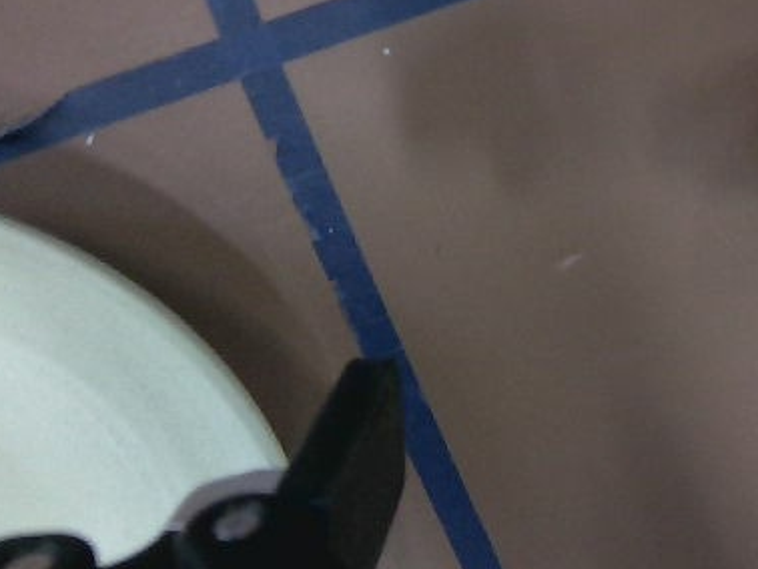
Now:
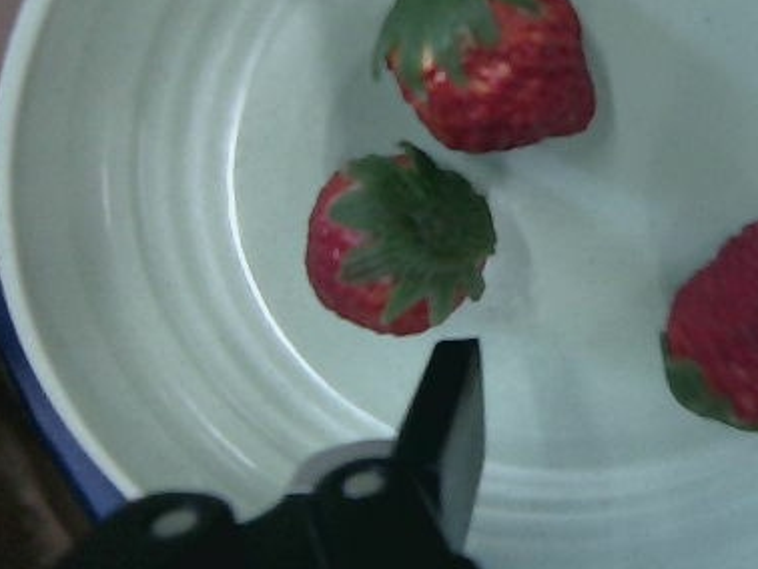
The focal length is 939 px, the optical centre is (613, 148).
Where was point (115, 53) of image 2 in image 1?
out of view
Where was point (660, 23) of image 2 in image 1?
out of view
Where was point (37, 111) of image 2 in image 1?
out of view
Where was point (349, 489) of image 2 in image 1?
on the gripper
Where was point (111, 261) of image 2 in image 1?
out of view
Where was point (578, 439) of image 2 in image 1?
out of view
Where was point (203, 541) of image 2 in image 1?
on the gripper
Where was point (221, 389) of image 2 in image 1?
out of view
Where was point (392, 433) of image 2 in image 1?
out of view
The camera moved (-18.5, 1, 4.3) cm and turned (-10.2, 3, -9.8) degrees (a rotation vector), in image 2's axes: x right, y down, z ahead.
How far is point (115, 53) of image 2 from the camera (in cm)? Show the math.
In image 1: out of view, so can't triangulate
Depth by eye: about 14.1 cm
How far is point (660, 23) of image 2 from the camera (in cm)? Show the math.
In image 1: out of view, so can't triangulate
Depth by eye: about 16.0 cm
